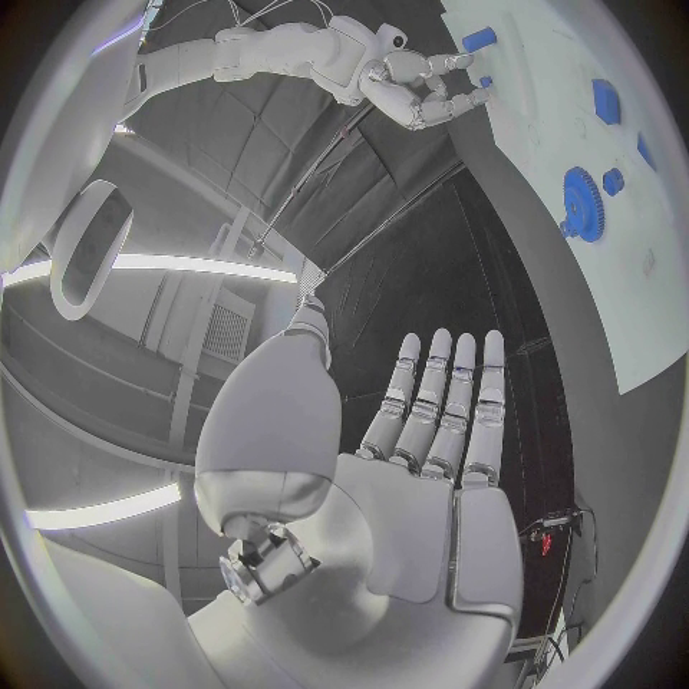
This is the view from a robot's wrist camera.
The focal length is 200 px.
Depth check: which is nearer the camera, pixel x=373, y=184 or pixel x=180, y=372? Tell me briefly. Pixel x=373, y=184 is closer.
Which is the closer of the two, pixel x=349, y=325 or pixel x=513, y=355? Tell me briefly. It looks like pixel x=513, y=355 is nearer.
Depth-wise, pixel x=270, y=243 or pixel x=398, y=137: which comes first? Tell me briefly. That would be pixel x=398, y=137.
What is the depth value of pixel x=415, y=137, in inches? Tell me briefly. Somewhere near 34.5 in.
What's the length of the vector from pixel x=349, y=325 to pixel x=398, y=137, in inches? Tell me briefly. Roughly 39.8 in in a straight line.
